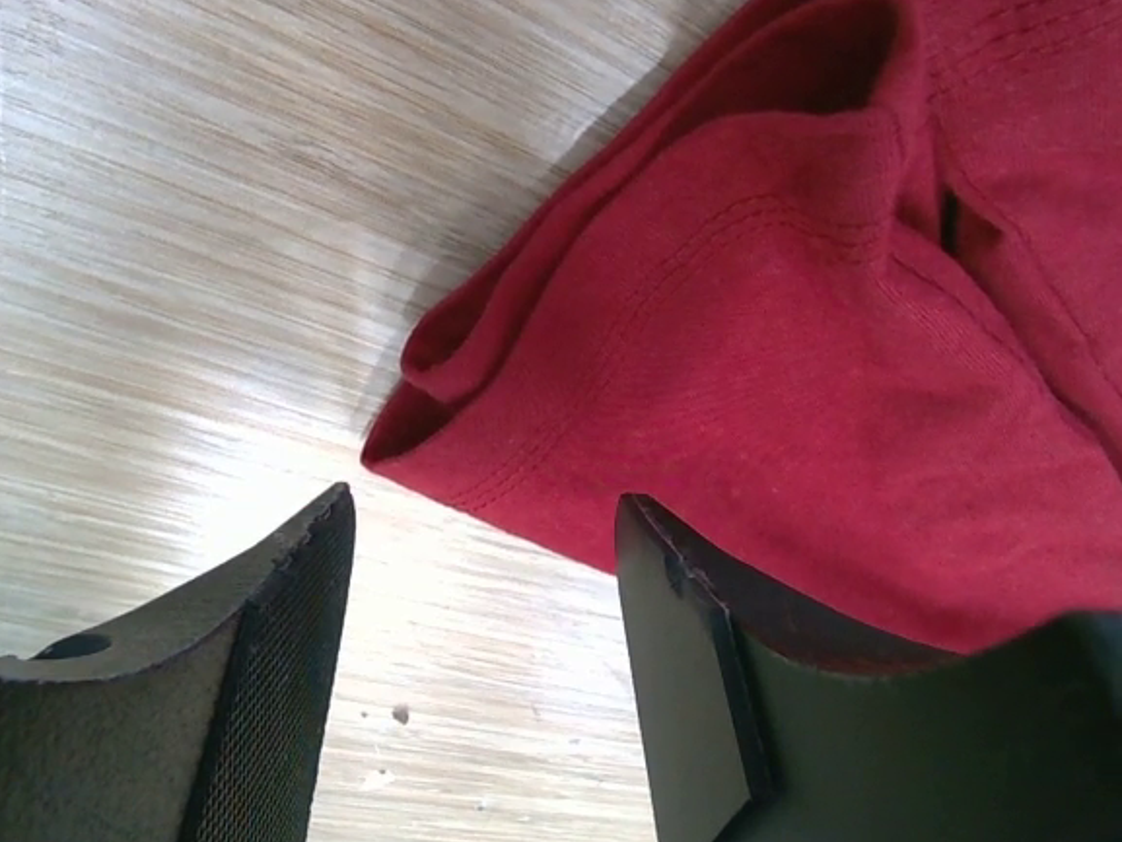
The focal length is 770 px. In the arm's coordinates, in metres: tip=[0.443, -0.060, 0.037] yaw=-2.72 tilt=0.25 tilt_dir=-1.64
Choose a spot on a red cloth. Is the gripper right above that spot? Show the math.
Red cloth: at (732, 329)
Where the gripper would land: (484, 468)
Error right in the image ≈ 0.048 m
Error up in the image ≈ 0.030 m
Image right, in the arm's axes = (cos(yaw), sin(yaw)) = (cos(-2.72), sin(-2.72)) = (-0.912, -0.409)
Image up, in the arm's axes = (-sin(yaw), cos(yaw)) = (0.409, -0.912)
Move = error right × image right + error up × image up = 0.048 × (-0.912, -0.409) + 0.030 × (0.409, -0.912) = (-0.032, -0.047) m
Goal = tip + move = (0.443, -0.060) + (-0.032, -0.047) = (0.411, -0.107) m
Distance to move = √((-0.032)² + (-0.047)²) = 0.057 m
Lined up (within 0.02 m)? 0.057 ≥ 0.02, so no
